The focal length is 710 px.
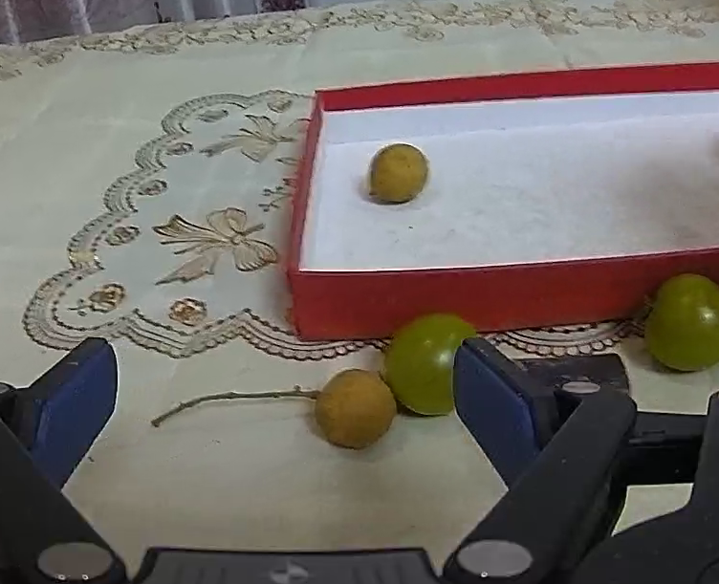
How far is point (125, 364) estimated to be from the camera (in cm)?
28.1

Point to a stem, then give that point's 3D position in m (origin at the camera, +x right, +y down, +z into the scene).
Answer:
(245, 396), at (-0.042, 0.039, 0.262)

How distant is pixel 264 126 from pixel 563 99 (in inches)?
7.68

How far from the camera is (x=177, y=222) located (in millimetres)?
369

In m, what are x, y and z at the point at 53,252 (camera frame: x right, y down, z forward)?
(-0.161, -0.018, 0.354)

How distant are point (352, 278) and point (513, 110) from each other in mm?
205

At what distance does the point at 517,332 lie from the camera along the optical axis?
0.922 ft

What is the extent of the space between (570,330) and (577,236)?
0.065 metres

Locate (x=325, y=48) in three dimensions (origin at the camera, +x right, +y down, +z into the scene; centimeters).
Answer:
(-2.7, -20.3, 57.5)

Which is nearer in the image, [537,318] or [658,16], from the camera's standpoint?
[537,318]

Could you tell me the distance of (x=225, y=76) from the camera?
544 millimetres

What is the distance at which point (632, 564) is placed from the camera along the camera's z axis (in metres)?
0.063

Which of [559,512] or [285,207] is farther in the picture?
[285,207]

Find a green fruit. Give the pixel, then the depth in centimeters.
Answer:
(427, 363), 23.7 centimeters

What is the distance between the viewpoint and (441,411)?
9.59 inches

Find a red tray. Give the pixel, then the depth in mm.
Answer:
[599,299], 268 mm

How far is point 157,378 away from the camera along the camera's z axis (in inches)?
10.82

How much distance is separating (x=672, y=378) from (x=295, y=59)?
1.371ft

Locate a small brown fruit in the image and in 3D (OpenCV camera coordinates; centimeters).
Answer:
(399,172), at (2.0, -5.8, 35.0)

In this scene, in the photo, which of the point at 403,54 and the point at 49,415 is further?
the point at 403,54

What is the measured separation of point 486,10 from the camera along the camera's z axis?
63.4 centimetres
